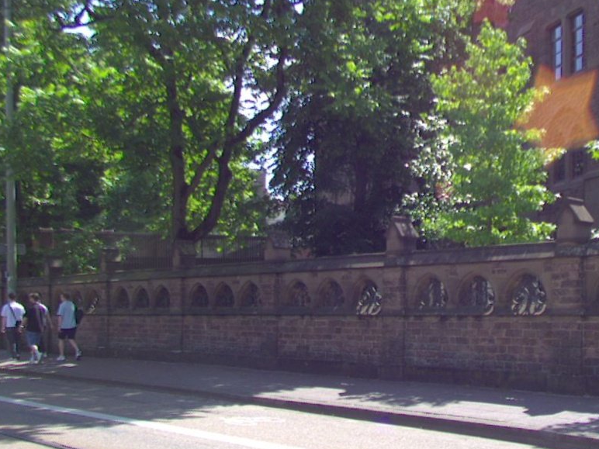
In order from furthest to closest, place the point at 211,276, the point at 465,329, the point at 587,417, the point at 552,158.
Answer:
the point at 211,276, the point at 552,158, the point at 465,329, the point at 587,417

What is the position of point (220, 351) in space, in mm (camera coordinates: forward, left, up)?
(17519, 1718, -2778)

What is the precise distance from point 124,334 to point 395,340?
958 cm

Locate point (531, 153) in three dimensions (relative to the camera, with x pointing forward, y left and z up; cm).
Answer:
(1450, -442, 134)

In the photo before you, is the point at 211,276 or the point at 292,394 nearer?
the point at 292,394

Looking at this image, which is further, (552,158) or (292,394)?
(552,158)

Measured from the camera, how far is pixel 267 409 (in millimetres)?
11926

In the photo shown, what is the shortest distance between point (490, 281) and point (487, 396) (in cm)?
193

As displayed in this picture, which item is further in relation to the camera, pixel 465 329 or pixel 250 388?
pixel 250 388

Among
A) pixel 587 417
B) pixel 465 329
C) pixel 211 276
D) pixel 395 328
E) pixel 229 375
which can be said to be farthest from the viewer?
pixel 211 276

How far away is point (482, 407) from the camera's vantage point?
10.2 metres

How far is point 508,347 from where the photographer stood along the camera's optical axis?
11.8 meters

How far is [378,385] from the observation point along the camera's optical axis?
12931 mm

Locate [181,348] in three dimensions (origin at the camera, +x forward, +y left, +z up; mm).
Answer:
(18619, 2727, -2868)

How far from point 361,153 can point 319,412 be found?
16598 mm

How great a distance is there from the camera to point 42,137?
1966 cm

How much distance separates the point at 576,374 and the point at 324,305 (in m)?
5.81

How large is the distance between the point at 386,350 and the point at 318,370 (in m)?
1.93

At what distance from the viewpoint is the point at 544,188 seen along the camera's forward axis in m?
15.0

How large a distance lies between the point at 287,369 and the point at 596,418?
311 inches

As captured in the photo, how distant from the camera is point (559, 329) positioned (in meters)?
11.0

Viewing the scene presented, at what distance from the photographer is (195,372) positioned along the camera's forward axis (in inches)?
671

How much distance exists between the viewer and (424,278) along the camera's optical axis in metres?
13.3
